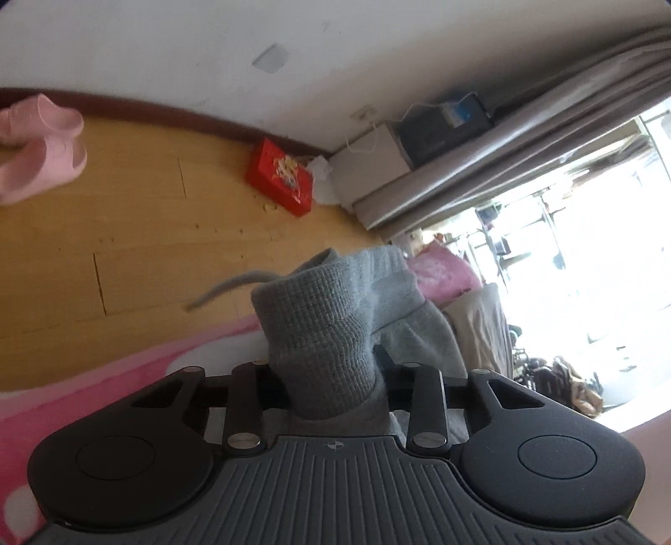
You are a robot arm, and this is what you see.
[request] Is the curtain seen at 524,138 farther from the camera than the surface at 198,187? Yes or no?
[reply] yes
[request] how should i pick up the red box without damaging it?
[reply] grip it gently by its sides so you don't crush it.
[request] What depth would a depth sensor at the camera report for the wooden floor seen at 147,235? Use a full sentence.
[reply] The wooden floor seen at 147,235 sits 60 centimeters from the camera.
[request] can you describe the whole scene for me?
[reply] it's a room with a wooden floor, seen at a tilt, with a gripper holding grey fabric above a pink and white bedspread or blanket. a pair of pink slippers and a red box sit on the floor near the wall. on the right, there's a long curtain beside a very bright window or balcony area.
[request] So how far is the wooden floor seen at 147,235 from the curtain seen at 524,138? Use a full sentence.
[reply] As the crow flies, the wooden floor seen at 147,235 to the curtain seen at 524,138 is 144 centimeters.
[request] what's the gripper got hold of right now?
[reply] a grey piece of clothing
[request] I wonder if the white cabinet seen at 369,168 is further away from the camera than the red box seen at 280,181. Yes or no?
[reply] yes
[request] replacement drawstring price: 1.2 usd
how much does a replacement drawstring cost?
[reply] a replacement drawstring costs 1.2 usd.
